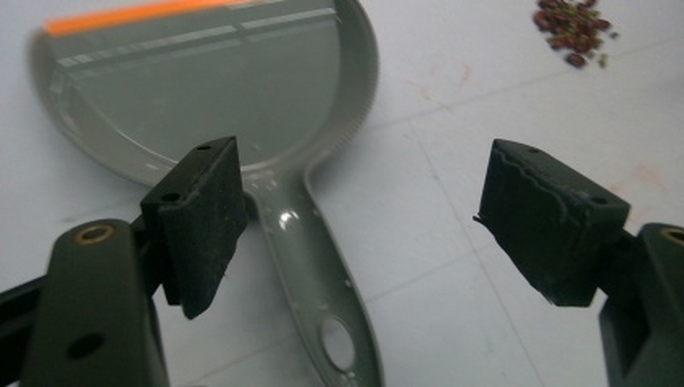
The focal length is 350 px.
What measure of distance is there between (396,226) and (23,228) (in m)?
0.186

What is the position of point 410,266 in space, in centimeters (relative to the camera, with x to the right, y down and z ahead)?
(3.8, 4.0, 19.4)

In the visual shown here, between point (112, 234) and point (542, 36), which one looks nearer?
point (112, 234)

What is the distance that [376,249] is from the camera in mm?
194

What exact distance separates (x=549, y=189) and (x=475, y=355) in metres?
0.136

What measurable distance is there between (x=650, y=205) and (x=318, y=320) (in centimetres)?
23.7

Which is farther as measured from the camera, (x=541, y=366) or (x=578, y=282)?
(x=541, y=366)

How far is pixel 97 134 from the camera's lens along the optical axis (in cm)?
18.6

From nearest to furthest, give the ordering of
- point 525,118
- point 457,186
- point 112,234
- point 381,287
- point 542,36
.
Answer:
1. point 112,234
2. point 381,287
3. point 457,186
4. point 525,118
5. point 542,36

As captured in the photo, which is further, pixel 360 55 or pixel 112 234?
pixel 360 55

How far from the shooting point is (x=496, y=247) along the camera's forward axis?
206 millimetres

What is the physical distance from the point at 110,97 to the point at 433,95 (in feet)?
0.642

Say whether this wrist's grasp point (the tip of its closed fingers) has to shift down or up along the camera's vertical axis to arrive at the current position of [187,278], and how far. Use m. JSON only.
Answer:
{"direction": "down", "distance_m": 0.023}

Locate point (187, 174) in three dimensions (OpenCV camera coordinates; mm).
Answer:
(-37, -5, 85)

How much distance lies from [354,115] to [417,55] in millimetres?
71

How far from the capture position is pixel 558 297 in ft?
0.264

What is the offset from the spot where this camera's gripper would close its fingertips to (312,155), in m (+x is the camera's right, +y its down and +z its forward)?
(-0.022, -0.018, 0.097)

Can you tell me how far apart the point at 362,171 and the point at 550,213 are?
0.440 ft

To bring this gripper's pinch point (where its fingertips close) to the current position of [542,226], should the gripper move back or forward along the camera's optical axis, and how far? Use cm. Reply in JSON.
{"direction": "back", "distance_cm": 2.4}

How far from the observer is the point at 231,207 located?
9.7cm

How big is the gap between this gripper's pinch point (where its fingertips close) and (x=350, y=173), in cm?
9.9

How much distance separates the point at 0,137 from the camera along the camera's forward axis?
178 millimetres

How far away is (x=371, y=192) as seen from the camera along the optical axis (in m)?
0.205

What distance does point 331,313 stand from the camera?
0.559 feet

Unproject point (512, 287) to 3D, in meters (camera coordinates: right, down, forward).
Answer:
(0.097, 0.054, 0.200)

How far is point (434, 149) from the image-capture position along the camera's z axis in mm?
222

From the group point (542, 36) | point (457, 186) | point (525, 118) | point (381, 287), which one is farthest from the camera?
point (542, 36)
